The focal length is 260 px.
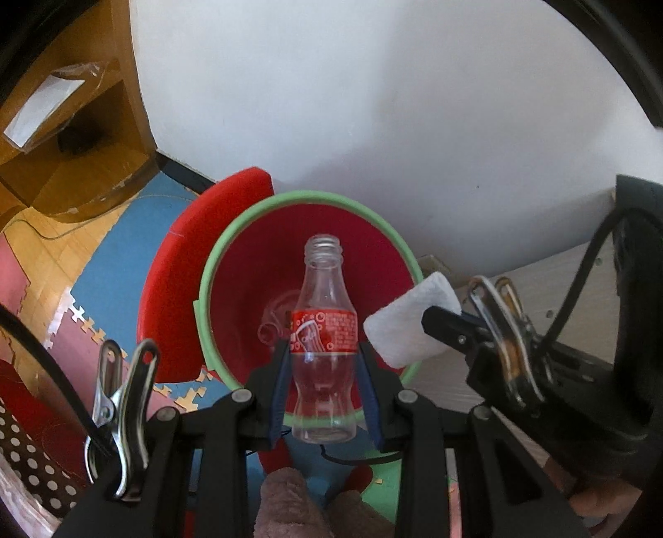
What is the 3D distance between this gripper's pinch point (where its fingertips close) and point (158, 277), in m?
0.18

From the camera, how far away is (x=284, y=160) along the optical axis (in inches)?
17.53

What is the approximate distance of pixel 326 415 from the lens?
0.10m

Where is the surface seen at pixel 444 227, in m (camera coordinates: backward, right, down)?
(-0.403, 0.218, -0.097)

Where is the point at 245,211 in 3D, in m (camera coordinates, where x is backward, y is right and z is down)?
(-0.255, -0.080, -0.076)

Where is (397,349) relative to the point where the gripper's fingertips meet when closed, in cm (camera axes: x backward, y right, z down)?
(-6.9, 6.4, 2.1)

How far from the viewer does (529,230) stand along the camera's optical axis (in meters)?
0.29

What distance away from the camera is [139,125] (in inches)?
17.80

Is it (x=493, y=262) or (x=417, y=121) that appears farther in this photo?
(x=493, y=262)

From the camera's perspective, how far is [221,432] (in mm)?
60

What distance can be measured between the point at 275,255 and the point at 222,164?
349 mm

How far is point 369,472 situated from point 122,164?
1304 mm

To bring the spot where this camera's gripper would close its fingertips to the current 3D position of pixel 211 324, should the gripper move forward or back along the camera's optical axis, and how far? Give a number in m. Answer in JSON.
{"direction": "forward", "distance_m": 0.110}

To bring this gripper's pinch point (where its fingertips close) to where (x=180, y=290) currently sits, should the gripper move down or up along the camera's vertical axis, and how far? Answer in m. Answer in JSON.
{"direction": "up", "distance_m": 0.027}

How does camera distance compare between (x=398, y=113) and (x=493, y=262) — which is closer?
(x=398, y=113)

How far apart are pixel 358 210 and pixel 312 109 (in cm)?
18.7

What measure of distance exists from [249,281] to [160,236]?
1.679 feet

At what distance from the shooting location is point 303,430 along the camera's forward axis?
103 mm

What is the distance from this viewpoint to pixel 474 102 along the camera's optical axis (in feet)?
0.63

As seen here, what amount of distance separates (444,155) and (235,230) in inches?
11.15

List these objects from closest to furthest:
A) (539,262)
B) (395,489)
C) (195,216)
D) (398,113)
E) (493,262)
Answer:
(195,216) → (398,113) → (539,262) → (493,262) → (395,489)

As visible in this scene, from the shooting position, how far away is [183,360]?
0.851 ft

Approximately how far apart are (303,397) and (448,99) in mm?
324

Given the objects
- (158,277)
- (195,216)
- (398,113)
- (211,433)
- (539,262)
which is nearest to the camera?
(211,433)

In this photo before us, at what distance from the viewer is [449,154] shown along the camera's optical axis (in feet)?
0.91

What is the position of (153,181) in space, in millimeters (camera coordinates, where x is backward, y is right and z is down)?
(-685, -575, -351)
